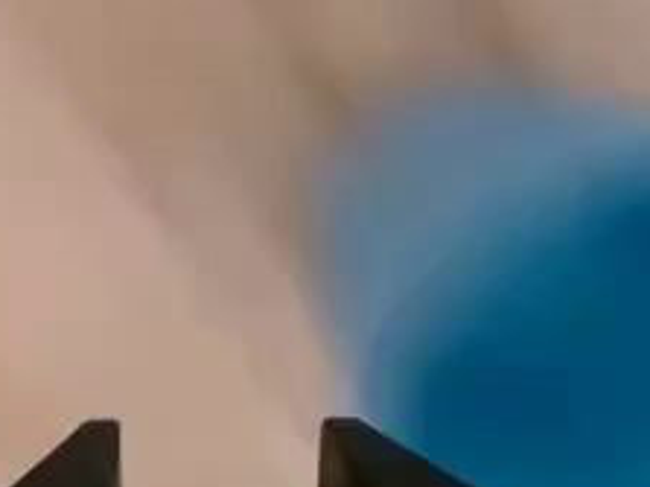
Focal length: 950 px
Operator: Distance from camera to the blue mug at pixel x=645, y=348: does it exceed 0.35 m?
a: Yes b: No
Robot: b
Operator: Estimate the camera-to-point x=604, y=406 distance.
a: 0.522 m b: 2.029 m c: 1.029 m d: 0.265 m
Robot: d
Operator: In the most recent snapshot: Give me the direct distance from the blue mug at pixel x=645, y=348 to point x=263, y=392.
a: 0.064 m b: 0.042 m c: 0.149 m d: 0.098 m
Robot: d
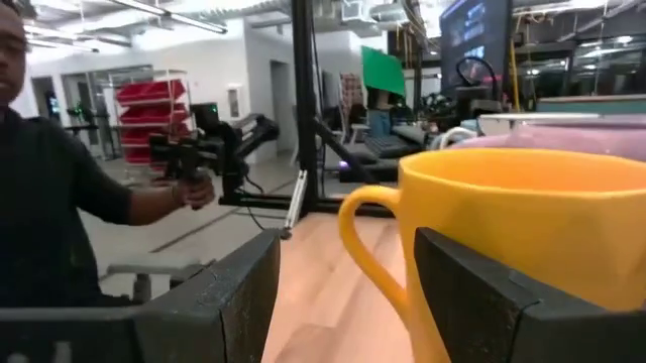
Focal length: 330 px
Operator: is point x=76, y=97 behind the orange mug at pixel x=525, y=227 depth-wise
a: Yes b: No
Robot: a
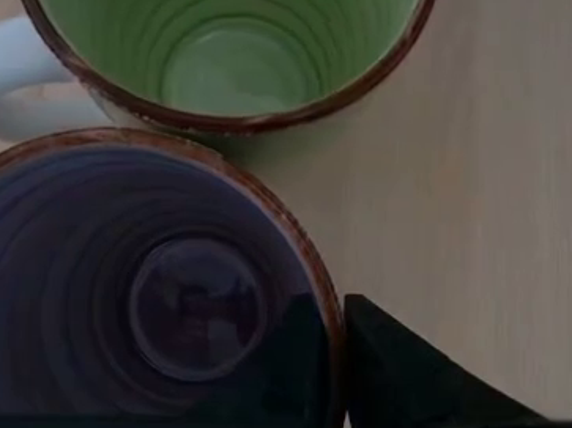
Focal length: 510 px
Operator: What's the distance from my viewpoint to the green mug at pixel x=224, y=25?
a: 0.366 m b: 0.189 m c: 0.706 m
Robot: b
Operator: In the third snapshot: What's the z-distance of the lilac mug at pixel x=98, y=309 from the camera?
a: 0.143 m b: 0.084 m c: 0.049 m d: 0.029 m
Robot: a
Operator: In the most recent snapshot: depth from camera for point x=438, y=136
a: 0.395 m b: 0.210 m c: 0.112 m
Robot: b
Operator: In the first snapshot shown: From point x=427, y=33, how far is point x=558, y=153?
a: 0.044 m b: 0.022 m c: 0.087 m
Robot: a
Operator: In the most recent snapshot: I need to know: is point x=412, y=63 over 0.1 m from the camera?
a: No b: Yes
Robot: b
